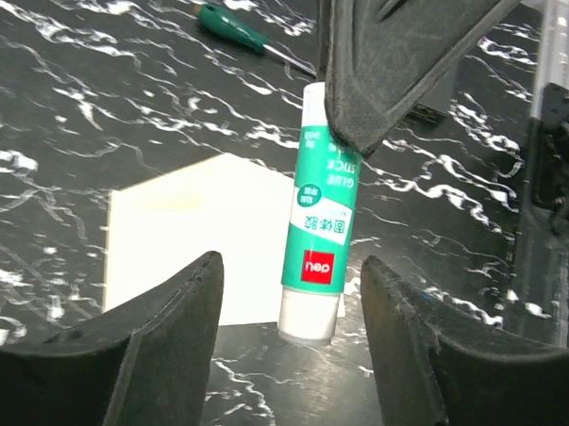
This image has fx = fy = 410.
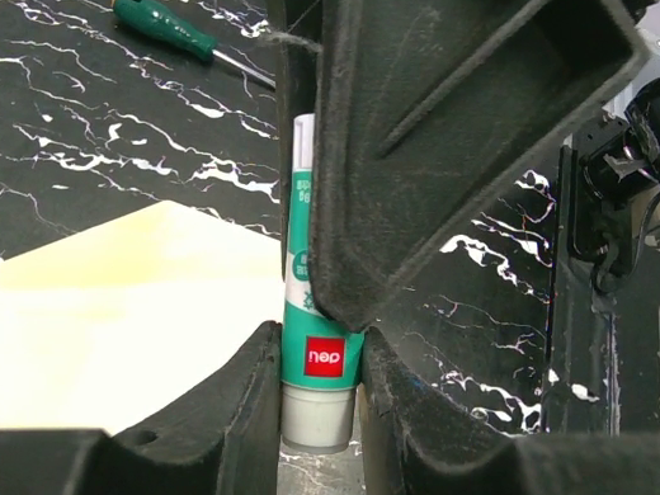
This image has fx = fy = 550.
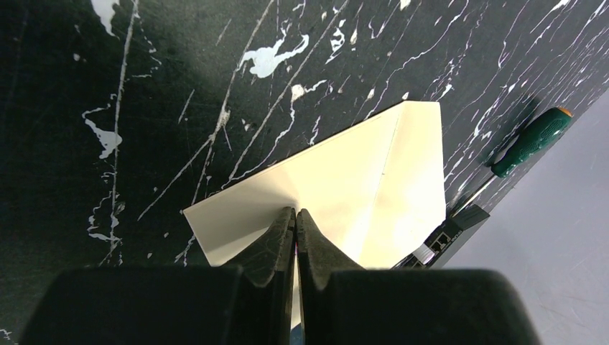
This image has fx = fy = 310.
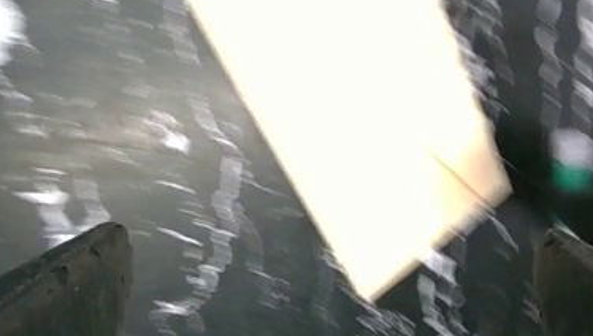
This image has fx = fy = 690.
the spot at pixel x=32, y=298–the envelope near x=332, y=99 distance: 238 millimeters
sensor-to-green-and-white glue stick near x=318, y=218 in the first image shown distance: 114 millimeters
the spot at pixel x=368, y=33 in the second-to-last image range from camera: 105 millimeters
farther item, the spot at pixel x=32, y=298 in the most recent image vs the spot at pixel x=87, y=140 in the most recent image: the spot at pixel x=87, y=140 in the most recent image
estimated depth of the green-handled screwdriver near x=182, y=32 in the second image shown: 461 millimeters
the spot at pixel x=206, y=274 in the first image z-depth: 121 millimeters
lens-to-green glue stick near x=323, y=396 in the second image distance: 120 millimeters
